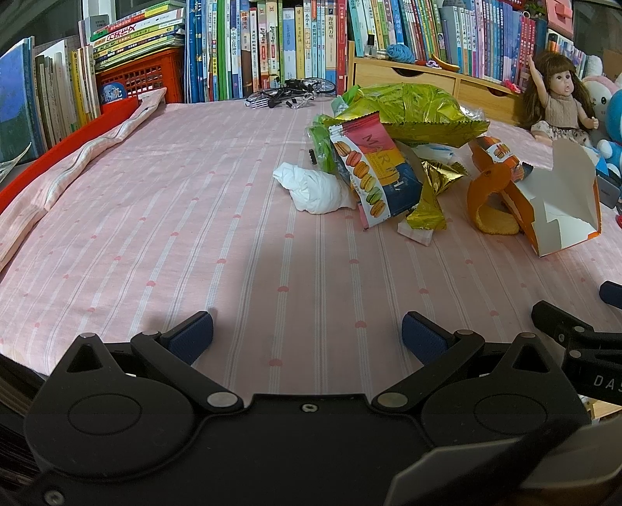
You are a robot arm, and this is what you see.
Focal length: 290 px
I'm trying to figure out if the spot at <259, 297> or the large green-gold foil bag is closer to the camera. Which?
the spot at <259, 297>
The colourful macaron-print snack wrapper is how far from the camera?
approximately 20.2 centimeters
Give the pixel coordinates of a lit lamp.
I can't see the lit lamp here.
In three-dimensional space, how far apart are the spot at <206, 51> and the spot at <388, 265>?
approximately 60.1 centimeters
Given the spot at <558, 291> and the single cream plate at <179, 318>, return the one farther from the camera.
I'd need a view that shows the single cream plate, and this one doesn't.
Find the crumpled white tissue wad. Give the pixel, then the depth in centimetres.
<313, 189>, 22.4 centimeters
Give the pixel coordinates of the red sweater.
I'd need a view that shows the red sweater, and this one doesn't.
